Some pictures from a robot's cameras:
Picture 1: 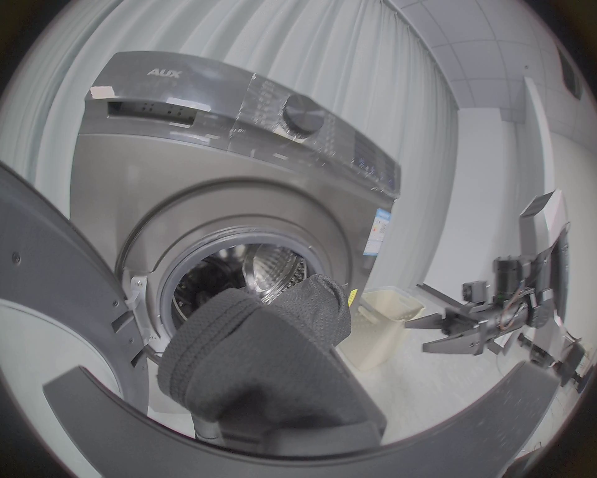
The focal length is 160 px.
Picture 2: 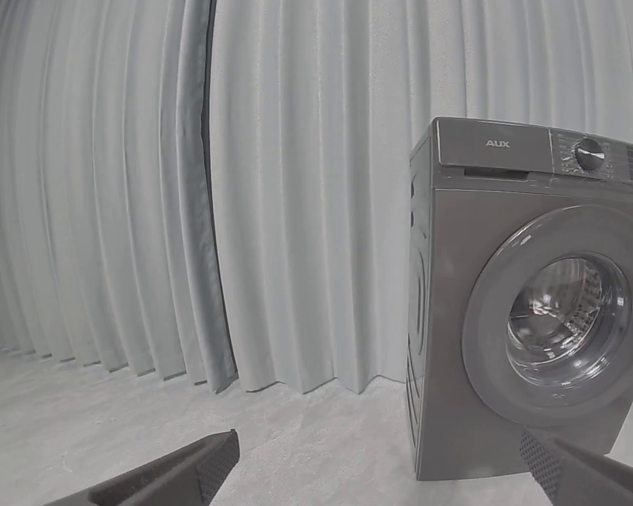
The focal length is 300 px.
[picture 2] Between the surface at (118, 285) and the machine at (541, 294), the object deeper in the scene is the surface at (118, 285).
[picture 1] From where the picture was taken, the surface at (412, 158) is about 999 mm away.
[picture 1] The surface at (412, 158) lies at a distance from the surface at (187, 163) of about 1417 mm.
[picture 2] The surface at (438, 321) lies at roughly 514 mm from the camera.
